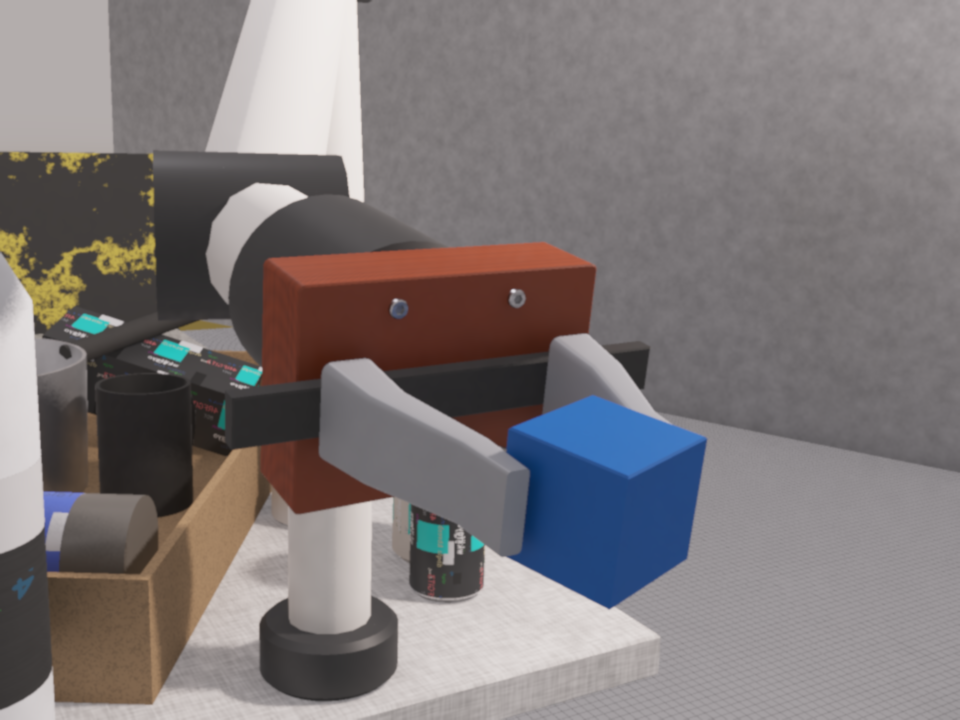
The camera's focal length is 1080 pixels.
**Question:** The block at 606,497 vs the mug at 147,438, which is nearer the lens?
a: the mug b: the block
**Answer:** b: the block

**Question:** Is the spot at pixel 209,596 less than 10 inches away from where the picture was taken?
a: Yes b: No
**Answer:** b: No

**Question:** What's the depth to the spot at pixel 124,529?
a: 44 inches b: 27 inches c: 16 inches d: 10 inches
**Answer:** b: 27 inches

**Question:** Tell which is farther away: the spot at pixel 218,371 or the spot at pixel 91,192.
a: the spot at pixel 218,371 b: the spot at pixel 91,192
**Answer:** b: the spot at pixel 91,192

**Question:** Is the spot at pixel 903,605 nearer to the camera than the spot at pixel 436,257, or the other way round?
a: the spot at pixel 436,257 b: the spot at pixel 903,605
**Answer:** a: the spot at pixel 436,257

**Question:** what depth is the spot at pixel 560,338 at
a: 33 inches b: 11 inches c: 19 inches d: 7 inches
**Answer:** b: 11 inches

